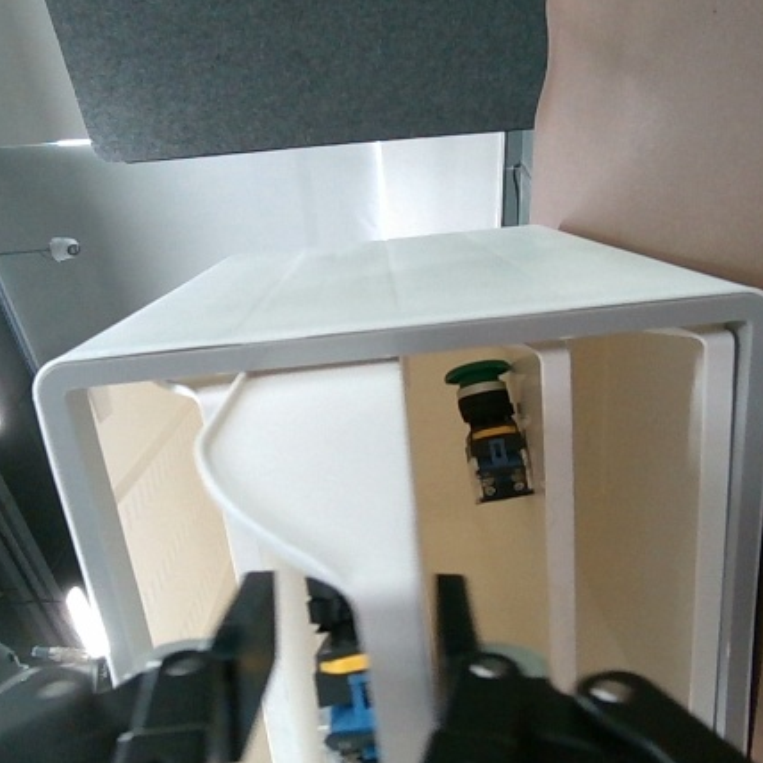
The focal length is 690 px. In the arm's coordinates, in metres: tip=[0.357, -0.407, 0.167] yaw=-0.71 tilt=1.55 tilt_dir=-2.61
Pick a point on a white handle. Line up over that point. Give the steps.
White handle: at (373, 530)
Where the gripper would land: right of the picture
Offset right in the picture ≈ -0.024 m
Offset up in the picture ≈ 0.010 m
Picture right, in the arm's axes = (cos(yaw), sin(yaw)) = (cos(-0.71), sin(-0.71)) = (0.758, -0.652)
Picture up, in the arm's axes = (-sin(yaw), cos(yaw)) = (0.652, 0.758)
Move = offset right × picture right + offset up × picture up = -0.024 × (0.758, -0.652) + 0.010 × (0.652, 0.758) = (-0.012, 0.023) m
Target = tip + move = (0.357, -0.407) + (-0.012, 0.023) = (0.345, -0.384) m
Length of the move = √((-0.012)² + 0.023²) = 0.026 m
Lined up to begin with (within 0.02 m)? 0.026 ≥ 0.02, so no
